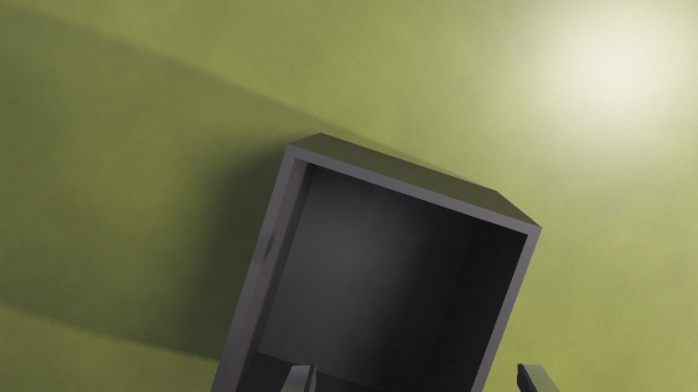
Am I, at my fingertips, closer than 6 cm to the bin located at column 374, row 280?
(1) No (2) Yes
1
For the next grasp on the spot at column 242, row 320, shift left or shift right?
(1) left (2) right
1
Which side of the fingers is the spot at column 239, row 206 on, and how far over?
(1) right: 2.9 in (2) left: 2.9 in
2
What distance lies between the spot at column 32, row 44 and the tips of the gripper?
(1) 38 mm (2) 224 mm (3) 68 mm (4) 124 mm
2
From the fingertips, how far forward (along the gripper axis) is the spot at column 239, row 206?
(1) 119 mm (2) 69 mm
1
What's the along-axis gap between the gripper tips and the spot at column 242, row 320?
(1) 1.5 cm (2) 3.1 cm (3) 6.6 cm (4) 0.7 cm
2
